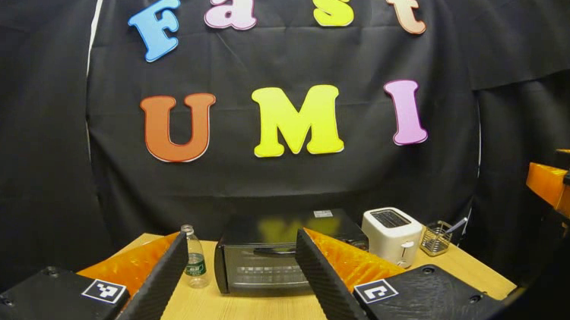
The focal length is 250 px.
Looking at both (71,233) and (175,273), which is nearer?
(175,273)

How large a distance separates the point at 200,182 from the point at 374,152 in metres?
0.651

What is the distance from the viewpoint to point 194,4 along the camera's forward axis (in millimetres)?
784

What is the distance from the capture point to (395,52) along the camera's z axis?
833 millimetres

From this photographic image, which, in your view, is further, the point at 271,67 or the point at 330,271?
the point at 271,67

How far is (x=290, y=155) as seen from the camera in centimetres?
87.9

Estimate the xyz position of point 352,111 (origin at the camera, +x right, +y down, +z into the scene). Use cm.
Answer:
(25.6, -19.6, 86.9)

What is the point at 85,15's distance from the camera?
571mm

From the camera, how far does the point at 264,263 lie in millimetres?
467

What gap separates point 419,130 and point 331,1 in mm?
710

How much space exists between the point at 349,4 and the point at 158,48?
852 millimetres

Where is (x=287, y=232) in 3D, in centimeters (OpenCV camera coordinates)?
(1.0, 18.2, 51.4)

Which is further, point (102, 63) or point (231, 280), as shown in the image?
point (102, 63)

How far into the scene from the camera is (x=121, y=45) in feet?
2.433

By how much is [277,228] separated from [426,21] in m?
1.119

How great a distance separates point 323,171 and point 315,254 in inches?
29.99

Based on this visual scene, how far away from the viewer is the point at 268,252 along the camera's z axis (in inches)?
17.53

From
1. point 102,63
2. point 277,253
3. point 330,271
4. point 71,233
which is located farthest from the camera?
point 102,63

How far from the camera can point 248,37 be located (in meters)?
0.829

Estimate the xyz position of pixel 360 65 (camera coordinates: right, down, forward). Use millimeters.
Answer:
(309, -403, 851)

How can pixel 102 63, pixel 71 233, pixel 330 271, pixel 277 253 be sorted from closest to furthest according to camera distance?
1. pixel 330 271
2. pixel 277 253
3. pixel 71 233
4. pixel 102 63

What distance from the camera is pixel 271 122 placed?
870 mm

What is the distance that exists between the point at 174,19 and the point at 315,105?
2.362 feet
